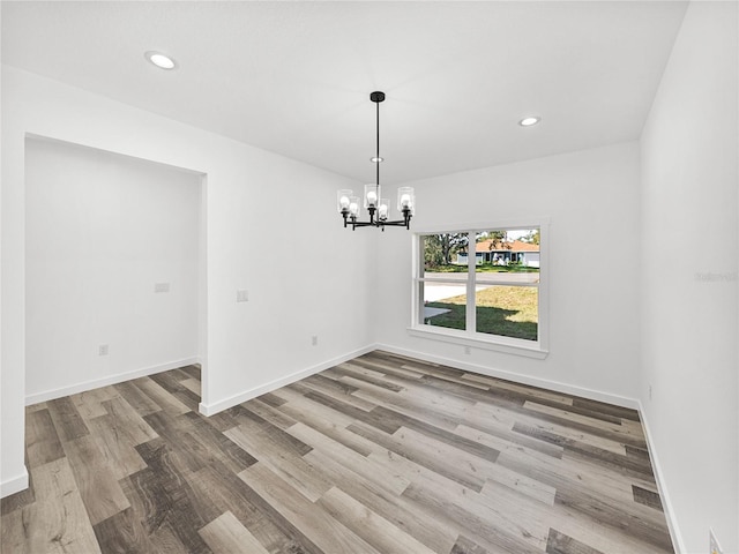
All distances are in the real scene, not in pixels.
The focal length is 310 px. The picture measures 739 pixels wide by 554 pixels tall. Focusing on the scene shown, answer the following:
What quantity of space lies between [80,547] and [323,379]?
2.52 m

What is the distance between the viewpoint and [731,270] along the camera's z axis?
1041 mm

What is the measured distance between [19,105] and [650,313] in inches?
186

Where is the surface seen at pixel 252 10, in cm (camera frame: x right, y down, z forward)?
(-58, -133, 152)

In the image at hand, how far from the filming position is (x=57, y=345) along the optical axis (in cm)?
332

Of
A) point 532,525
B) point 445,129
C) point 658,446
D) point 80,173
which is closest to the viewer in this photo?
point 532,525

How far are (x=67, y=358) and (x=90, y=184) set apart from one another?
1.98m

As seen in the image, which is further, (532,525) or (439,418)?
(439,418)

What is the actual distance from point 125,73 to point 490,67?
239 cm

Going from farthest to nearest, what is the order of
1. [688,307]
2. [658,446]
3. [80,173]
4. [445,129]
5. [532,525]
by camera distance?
[80,173]
[445,129]
[658,446]
[532,525]
[688,307]

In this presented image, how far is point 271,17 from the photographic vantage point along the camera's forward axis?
157 centimetres

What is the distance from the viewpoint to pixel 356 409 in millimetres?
3131

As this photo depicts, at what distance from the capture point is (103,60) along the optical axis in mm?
1894

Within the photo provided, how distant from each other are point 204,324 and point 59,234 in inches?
79.1

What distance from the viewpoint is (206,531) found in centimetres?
170

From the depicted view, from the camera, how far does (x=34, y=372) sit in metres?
3.18

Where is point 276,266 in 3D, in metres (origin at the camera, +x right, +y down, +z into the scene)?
(-1.10, -0.13, 3.62)

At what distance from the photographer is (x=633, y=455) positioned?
2.38m

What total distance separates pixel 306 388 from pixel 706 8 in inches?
158

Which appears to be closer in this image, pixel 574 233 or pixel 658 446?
pixel 658 446

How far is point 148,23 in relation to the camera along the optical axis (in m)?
1.60

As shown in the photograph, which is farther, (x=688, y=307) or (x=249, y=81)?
(x=249, y=81)

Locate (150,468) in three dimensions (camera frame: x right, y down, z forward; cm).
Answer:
(-159, 139, 221)
